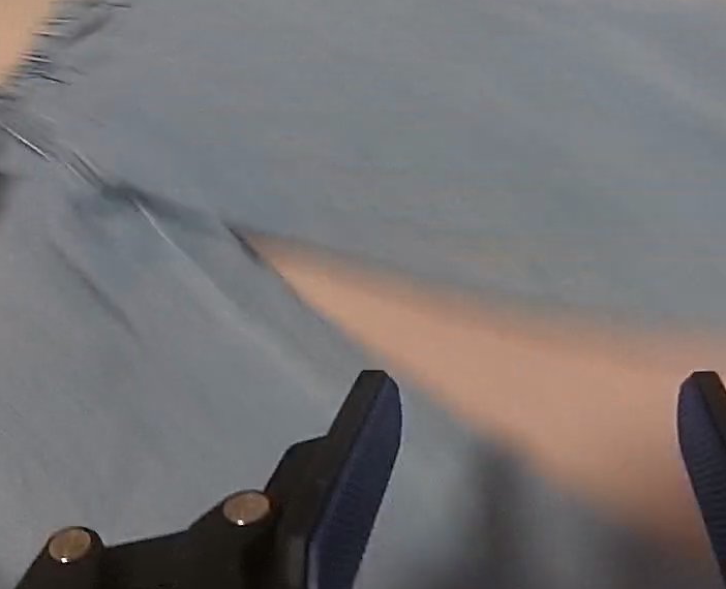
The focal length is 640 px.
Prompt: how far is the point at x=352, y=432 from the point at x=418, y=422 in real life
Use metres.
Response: Straight line: 0.093 metres.

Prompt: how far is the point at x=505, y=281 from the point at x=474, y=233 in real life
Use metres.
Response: Straight line: 0.023 metres.

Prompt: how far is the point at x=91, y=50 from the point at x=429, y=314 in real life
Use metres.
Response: Straight line: 0.329 metres.

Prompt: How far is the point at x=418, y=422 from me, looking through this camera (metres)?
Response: Maybe 0.192 metres.

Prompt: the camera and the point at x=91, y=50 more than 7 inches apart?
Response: yes

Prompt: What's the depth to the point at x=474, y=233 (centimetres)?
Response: Somewhere near 21.9 centimetres.

